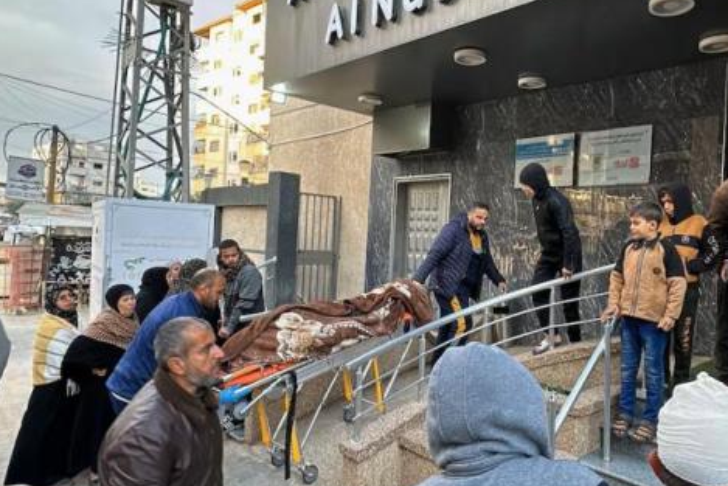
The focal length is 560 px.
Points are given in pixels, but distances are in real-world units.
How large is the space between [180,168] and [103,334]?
10.1 meters

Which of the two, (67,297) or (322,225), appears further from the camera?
(322,225)

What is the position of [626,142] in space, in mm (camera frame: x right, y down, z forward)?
(2615, -1010, 5732)

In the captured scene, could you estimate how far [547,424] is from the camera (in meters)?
1.10

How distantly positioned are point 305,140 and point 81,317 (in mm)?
7848

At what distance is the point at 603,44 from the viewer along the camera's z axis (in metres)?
4.84

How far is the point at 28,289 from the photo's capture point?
14.9 m

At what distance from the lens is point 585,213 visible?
19.8ft

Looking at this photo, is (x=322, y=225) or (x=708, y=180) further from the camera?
(x=322, y=225)

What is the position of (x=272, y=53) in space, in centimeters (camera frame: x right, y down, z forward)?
(-107, -220, 646)

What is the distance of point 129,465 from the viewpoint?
1.98 meters

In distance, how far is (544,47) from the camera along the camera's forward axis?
4.94m

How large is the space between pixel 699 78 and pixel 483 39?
212 centimetres

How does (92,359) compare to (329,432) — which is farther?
(329,432)

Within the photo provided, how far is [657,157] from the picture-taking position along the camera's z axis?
551 cm

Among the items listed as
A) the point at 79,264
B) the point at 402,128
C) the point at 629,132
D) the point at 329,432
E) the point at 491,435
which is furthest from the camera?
the point at 79,264

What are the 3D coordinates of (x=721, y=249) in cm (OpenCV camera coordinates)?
(235, 4, 382)

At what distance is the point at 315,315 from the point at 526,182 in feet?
6.86

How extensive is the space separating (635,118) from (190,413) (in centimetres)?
519

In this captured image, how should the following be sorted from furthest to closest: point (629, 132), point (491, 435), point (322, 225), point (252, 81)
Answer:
point (252, 81) > point (322, 225) > point (629, 132) > point (491, 435)

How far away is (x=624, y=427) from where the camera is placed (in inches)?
143

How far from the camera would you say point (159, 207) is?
24.0ft

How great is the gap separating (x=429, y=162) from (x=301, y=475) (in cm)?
466
